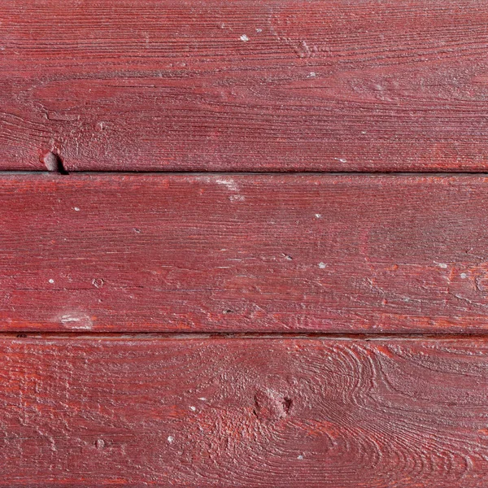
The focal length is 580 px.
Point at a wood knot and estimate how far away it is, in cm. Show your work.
Location: (271, 405)
Opposite edges: (254, 403), (291, 407)
Span in pixels = √((291 − 254)² + (407 − 403)²) = 37 px
Actual span ≈ 2.8 cm
Distance = focal length × actual span ÷ span in pixels = 580 × 2.8 ÷ 37 = 43.9 cm
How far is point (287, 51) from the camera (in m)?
0.438
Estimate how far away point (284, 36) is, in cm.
43.8
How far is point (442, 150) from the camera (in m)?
0.434
